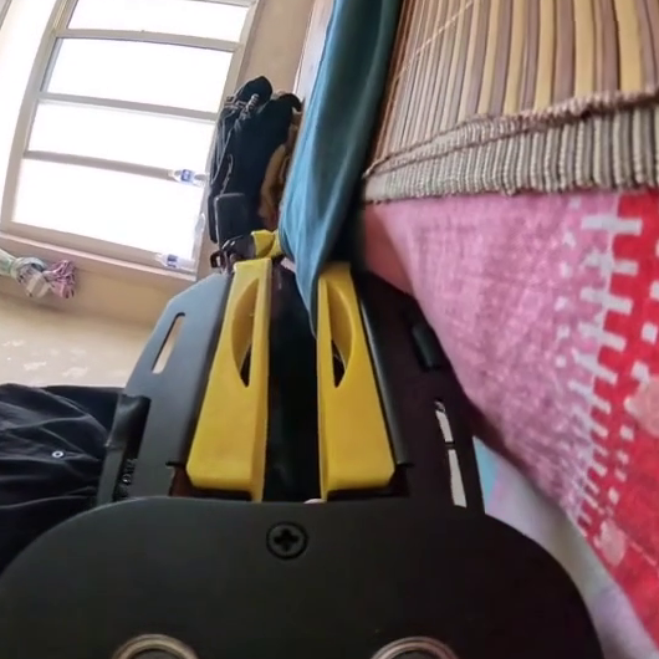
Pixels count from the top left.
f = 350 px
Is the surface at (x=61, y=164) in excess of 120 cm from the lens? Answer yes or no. Yes.
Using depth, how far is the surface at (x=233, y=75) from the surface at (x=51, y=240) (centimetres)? Approx. 145.7 cm.
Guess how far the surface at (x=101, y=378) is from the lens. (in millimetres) Approx. 1227 mm.
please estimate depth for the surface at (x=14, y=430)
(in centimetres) Approx. 33.3 cm.
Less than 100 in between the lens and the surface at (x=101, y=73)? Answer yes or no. Yes.
